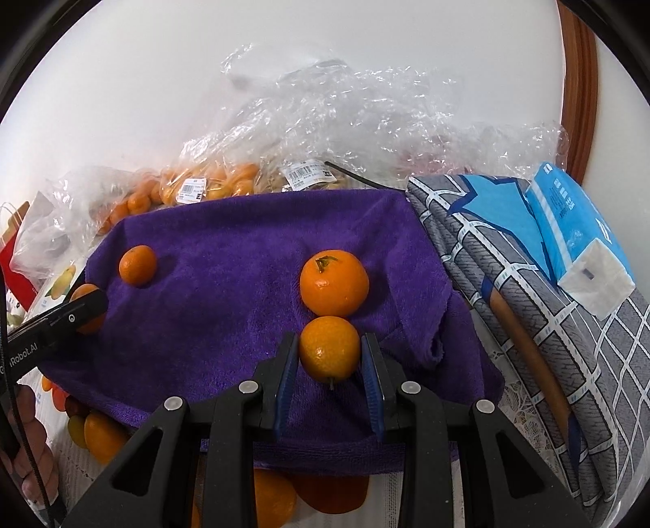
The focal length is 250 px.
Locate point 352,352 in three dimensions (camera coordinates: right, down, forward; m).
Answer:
(0.010, 0.034, 0.108)

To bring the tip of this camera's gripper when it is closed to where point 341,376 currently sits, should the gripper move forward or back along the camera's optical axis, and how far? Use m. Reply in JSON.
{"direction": "back", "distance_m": 0.025}

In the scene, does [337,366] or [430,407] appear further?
[337,366]

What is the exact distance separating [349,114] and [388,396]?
0.326 m

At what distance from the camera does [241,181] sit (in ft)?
0.918

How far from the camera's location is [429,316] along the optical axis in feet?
0.404

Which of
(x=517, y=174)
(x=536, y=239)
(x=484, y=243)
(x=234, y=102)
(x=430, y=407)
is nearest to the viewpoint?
(x=430, y=407)

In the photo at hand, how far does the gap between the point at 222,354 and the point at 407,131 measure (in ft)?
1.080

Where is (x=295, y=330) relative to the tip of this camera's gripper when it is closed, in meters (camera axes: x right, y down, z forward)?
(-0.022, -0.003, 0.023)

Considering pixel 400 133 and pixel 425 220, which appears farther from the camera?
pixel 400 133

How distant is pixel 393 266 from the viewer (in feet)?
0.562

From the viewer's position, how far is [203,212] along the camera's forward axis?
8.91 inches

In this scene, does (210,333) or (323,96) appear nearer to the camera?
(210,333)

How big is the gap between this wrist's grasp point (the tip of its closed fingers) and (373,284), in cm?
6.2

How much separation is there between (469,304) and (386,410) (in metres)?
0.131

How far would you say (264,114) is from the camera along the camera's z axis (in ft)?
0.947

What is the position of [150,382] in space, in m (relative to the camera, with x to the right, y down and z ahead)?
(-0.119, 0.071, 0.124)

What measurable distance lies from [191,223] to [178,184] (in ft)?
0.423

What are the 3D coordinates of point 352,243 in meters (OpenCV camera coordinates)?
(0.018, -0.026, 0.195)

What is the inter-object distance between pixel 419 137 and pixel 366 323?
0.883ft

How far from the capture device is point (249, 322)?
0.159m

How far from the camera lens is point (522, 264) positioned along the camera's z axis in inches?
5.05

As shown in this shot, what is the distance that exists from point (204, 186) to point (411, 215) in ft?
0.817

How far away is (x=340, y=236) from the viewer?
0.206 metres

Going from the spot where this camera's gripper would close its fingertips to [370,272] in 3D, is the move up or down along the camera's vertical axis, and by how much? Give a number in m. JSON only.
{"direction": "up", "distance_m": 0.039}

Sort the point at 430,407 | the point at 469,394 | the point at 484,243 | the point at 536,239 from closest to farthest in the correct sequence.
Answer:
the point at 430,407 → the point at 469,394 → the point at 484,243 → the point at 536,239

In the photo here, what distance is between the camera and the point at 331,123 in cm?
28.1
